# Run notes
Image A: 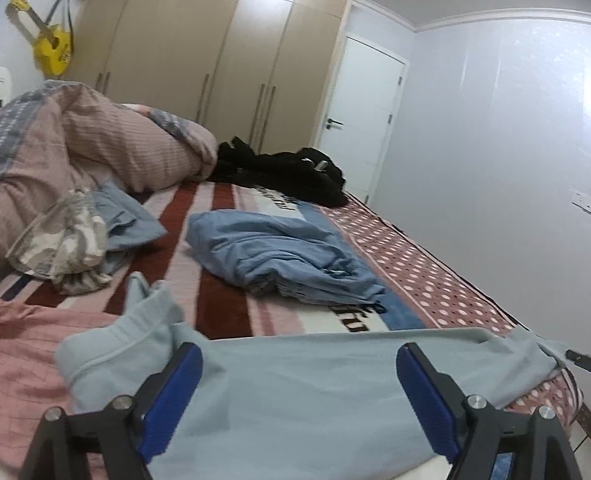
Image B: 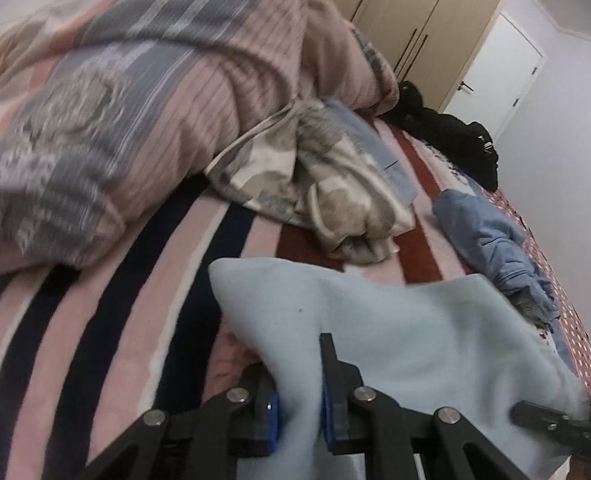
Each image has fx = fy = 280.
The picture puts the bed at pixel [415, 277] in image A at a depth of 0.60 meters.
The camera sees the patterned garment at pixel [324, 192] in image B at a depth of 0.31 meters.
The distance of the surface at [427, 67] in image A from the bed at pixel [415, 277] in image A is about 2.74 meters.
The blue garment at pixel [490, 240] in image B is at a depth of 0.37 meters.
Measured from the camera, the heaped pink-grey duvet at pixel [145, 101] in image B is 0.18 meters away.
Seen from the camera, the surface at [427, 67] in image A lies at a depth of 2.23 meters.
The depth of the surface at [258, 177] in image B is 0.34 meters.
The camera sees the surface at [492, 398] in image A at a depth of 0.24 meters.
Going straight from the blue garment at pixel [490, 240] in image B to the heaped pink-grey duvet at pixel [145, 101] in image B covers 0.49 meters.
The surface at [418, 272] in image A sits 0.63 meters from the camera.
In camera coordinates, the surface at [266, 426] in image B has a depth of 0.06 meters.
